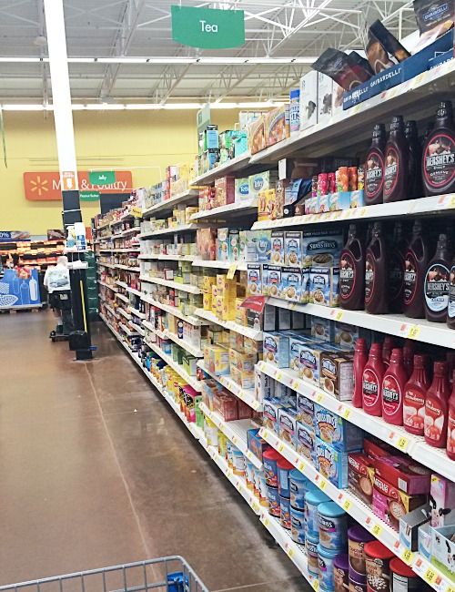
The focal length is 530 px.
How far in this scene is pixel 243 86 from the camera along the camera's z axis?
1892cm

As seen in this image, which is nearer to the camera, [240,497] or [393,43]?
[393,43]

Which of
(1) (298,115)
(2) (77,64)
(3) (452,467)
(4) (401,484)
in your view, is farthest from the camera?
(2) (77,64)

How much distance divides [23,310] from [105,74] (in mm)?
7829

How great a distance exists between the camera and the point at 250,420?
12.6 ft

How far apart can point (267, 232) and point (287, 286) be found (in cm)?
47

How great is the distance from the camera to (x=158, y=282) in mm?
6363

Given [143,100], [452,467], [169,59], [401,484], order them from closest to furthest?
[452,467] → [401,484] → [169,59] → [143,100]

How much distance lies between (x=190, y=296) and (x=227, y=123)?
16.8 meters

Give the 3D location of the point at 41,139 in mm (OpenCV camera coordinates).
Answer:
(-6864, -5757, 19484)

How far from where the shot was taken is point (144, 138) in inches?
797

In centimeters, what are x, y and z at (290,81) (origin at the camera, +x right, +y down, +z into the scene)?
(219, -742, 1830)

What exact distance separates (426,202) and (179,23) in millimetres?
3011

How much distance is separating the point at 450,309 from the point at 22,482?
3810 mm

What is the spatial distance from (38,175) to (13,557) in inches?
705

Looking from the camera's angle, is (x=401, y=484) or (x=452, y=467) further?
(x=401, y=484)

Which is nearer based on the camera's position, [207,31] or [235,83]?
[207,31]

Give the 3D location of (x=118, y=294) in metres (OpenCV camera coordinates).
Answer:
(-2.12, -0.03, 10.28)

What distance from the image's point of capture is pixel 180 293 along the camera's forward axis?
18.5ft

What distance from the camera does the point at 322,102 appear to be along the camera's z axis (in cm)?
234

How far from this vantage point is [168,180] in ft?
19.3

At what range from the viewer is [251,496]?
3.43 metres

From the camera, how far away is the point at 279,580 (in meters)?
2.86
